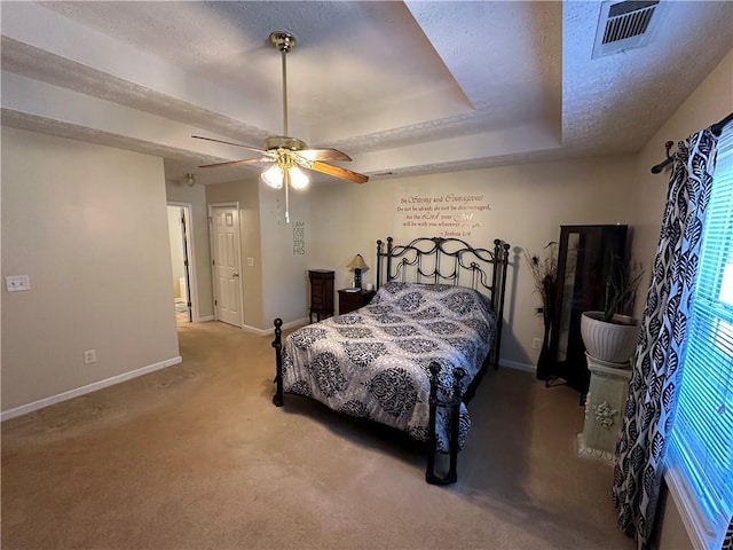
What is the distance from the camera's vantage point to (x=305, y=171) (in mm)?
3732

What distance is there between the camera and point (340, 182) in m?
4.57

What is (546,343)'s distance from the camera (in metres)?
3.18

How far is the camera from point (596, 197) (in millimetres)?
3004

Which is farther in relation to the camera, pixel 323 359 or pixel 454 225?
pixel 454 225

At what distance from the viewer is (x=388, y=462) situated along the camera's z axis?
6.82 ft

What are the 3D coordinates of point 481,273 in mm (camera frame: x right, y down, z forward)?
(1327, -20, 3631)

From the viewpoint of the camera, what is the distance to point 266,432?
2.37m

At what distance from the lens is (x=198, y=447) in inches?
86.3

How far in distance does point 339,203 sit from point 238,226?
152 centimetres

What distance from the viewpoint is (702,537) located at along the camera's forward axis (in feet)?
3.43

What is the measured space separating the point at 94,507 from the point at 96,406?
4.22ft

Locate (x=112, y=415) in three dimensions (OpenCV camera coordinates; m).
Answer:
(-2.06, 1.14, 2.55)

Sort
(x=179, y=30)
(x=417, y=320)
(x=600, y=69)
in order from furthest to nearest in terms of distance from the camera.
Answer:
1. (x=417, y=320)
2. (x=179, y=30)
3. (x=600, y=69)

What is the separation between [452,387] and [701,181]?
155 centimetres

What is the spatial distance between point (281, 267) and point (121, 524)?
340cm

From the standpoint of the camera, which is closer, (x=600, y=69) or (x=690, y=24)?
(x=690, y=24)

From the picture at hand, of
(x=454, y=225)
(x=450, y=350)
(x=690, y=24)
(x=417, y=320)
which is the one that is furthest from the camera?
(x=454, y=225)

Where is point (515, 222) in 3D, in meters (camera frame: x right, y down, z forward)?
(1.61, -0.56, 3.39)

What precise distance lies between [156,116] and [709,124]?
353 centimetres

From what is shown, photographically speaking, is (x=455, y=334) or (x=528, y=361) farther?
(x=528, y=361)

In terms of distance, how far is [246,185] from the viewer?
4.40 meters

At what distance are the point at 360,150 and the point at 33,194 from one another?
9.37ft
